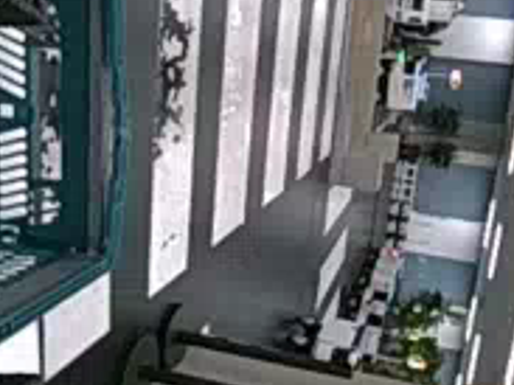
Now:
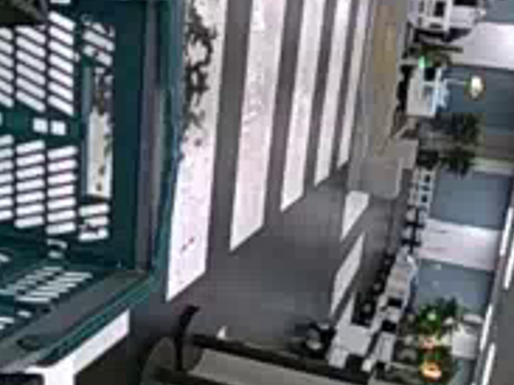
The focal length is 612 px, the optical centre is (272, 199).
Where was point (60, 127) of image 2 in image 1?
[8, 110]
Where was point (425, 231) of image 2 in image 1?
[409, 225]
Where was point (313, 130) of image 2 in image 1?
[293, 125]
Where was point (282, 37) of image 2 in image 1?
[259, 32]
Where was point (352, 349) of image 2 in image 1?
[337, 343]
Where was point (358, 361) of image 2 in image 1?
[343, 354]
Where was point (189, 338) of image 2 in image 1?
[172, 335]
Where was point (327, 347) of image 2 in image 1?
[312, 341]
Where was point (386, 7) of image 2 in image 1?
[364, 1]
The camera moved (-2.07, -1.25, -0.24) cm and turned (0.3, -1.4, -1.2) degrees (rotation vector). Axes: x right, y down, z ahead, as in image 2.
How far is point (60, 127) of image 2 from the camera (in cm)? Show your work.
Match in image 1: (8, 110)
Lens distortion: small
With the camera's turn undone = (8, 110) rotated by (-0.3, 1.4, 1.2) degrees = (28, 109)
Shift in x = 28 - 60 = -32 px
Pixels from centre = 28 - 272 = -244 px
Depth = (focal length · move right - pixels from centre · move ahead) / shift = (612 · (-2.07) - (-244) · (-0.24)) / (-32) = (-1266.84 - 58.56) / (-32) = -1325.4 / (-32) = 41.4 cm
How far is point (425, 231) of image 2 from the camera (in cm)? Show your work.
Match in image 1: (409, 225)
Lens distortion: small
With the camera's turn undone = (409, 225) rotated by (-0.3, 1.4, 1.2) degrees = (424, 231)
Shift in x = 424 - 425 = -1 px, too small to triangulate
Estimated depth ≈ 1497.7 cm
